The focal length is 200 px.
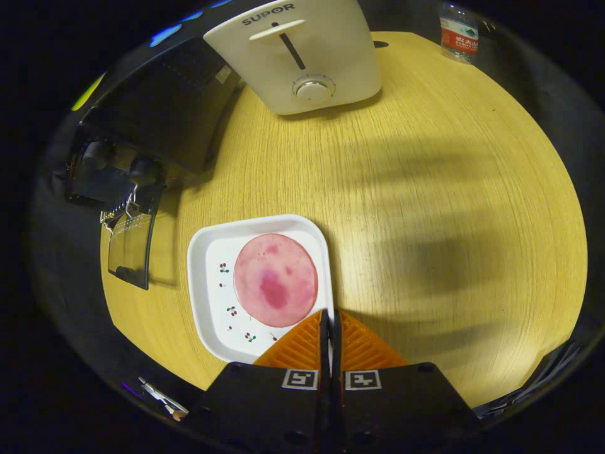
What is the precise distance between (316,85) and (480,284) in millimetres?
231

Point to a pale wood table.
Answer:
(432,189)

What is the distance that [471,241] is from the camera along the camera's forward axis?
11.0cm

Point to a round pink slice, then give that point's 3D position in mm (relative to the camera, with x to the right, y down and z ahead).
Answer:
(275, 279), at (-23, 48, 158)

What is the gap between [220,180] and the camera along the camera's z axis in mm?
215

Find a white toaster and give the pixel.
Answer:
(295, 53)

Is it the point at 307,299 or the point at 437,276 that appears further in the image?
the point at 307,299

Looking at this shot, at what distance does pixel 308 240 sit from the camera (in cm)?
15.8

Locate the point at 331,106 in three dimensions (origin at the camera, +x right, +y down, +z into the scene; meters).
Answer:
(0.026, -0.156, 0.189)

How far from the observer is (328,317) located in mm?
128

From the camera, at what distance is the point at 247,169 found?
0.202m

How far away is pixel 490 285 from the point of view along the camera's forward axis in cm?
9.4

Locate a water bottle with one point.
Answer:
(457, 31)

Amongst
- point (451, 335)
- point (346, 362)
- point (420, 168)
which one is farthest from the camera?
point (420, 168)

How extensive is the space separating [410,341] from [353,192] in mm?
140

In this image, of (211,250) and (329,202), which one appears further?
(211,250)

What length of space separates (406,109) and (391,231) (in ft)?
0.503

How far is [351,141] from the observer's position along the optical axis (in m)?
0.166

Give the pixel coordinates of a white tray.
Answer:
[205,296]

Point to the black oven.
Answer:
(147, 132)

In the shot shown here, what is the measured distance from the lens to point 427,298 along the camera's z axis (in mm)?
113

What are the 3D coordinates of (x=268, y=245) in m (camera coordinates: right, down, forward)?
(-0.029, 0.017, 0.166)

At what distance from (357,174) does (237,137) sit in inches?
6.71
